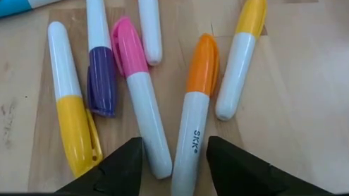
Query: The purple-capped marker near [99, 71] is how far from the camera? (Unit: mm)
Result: 111
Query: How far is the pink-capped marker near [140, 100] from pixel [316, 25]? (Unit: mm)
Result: 124
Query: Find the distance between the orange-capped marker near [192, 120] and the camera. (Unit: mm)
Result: 107
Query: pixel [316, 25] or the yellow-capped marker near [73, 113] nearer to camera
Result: yellow-capped marker near [73, 113]
